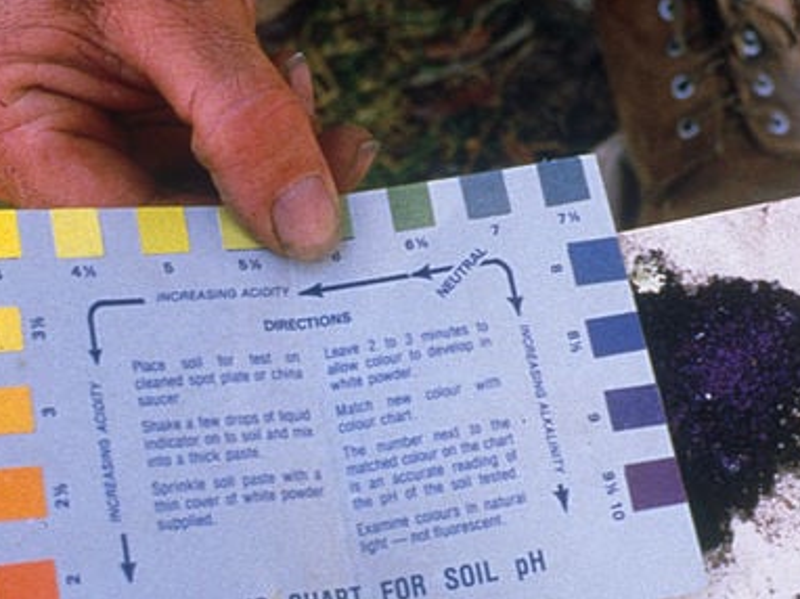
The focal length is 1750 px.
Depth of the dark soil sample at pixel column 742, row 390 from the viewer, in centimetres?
The camera is 45.7 cm from the dark soil sample at pixel column 742, row 390.
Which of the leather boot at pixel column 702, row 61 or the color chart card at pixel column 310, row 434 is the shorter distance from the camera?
That's the color chart card.
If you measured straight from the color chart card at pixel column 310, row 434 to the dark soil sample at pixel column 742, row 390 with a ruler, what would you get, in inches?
Around 4.5 in.
